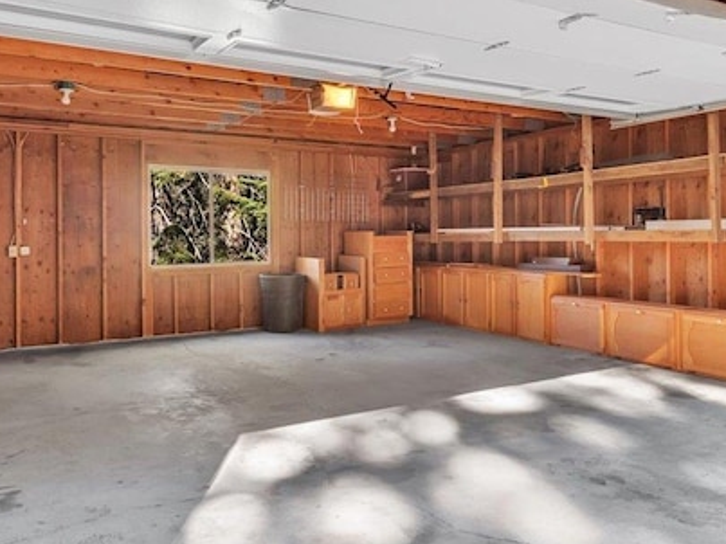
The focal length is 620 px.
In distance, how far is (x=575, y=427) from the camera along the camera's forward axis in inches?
153

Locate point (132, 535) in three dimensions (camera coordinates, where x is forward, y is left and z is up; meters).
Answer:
(2.65, 0.94, -1.07)

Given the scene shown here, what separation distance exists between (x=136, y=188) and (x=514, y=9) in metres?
6.01

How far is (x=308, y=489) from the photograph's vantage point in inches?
120

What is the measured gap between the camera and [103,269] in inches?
290

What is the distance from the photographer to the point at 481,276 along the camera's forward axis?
7757mm

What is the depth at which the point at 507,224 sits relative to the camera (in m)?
8.13

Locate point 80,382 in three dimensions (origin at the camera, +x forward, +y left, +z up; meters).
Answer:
(5.39, 2.39, -0.92)

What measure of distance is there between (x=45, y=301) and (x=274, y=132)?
3264 millimetres

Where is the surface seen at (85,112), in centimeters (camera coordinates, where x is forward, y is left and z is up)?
(632, 283, 164)

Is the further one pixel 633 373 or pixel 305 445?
pixel 633 373

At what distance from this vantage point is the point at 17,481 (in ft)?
10.7

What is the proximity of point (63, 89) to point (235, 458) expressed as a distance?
11.2 feet

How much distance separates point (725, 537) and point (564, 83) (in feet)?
9.04

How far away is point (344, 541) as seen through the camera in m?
2.55

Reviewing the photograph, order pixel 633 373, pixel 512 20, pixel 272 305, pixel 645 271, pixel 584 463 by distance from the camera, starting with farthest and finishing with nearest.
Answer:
1. pixel 272 305
2. pixel 645 271
3. pixel 633 373
4. pixel 584 463
5. pixel 512 20

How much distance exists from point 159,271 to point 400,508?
223 inches

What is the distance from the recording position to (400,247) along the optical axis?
28.0ft

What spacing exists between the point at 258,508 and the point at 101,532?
0.64 m

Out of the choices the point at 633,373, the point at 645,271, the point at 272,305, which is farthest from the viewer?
the point at 272,305

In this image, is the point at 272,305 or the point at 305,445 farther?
the point at 272,305

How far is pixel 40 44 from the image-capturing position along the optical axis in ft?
12.9

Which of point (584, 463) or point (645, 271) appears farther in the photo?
point (645, 271)
